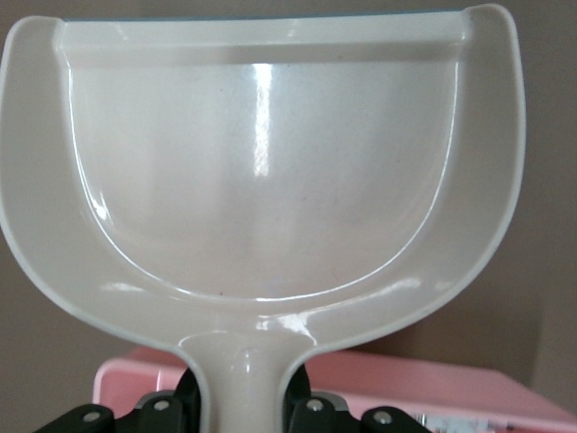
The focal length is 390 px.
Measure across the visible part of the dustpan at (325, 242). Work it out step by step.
True size ~ 19.1 cm
Edges: (13, 251), (500, 238)
Size in the image = sqrt((500 - 13)**2 + (251 - 238)**2) = 487 px
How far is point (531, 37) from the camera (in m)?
0.308
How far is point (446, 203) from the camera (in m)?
0.190
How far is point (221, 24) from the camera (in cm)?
19.6
